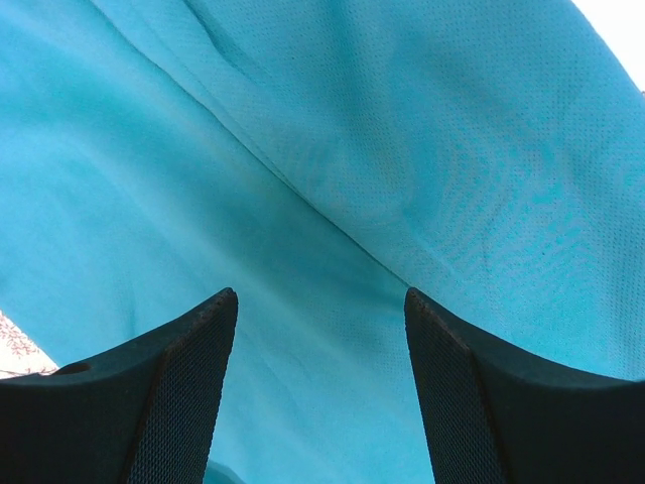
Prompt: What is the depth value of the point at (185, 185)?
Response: Roughly 17.6 centimetres

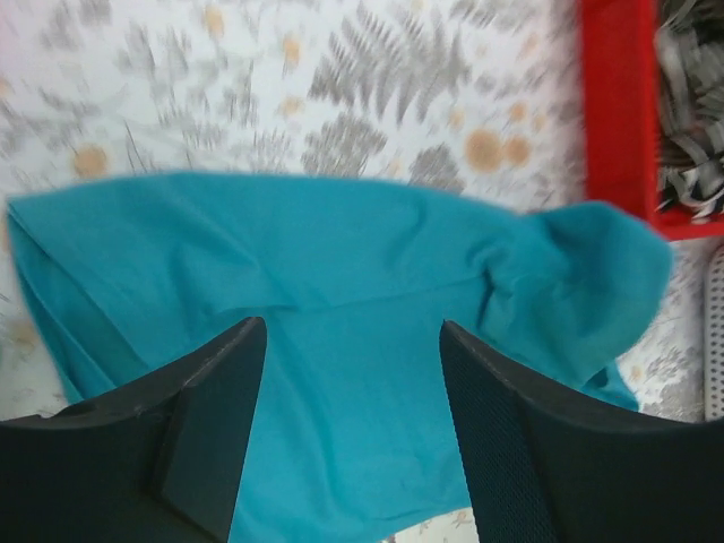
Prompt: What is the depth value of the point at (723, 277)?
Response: Roughly 52.0 centimetres

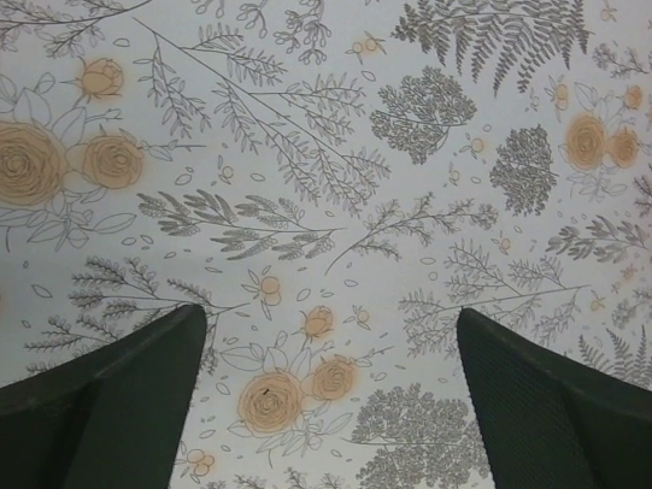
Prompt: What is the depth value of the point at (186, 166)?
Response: Roughly 24.9 centimetres

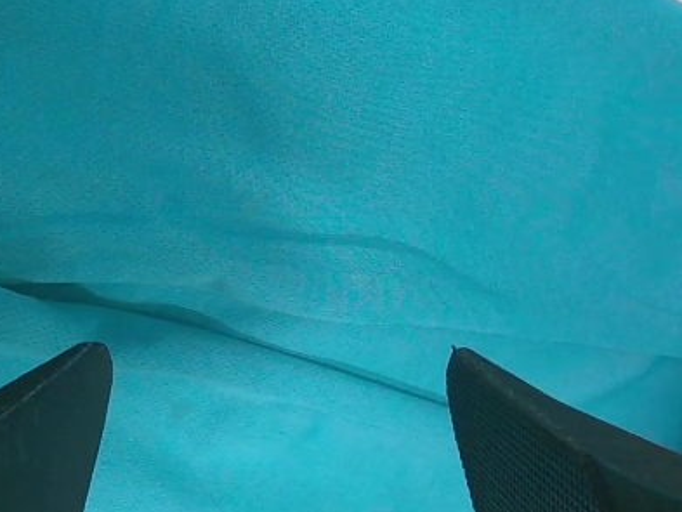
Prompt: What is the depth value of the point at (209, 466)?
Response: Roughly 21.8 centimetres

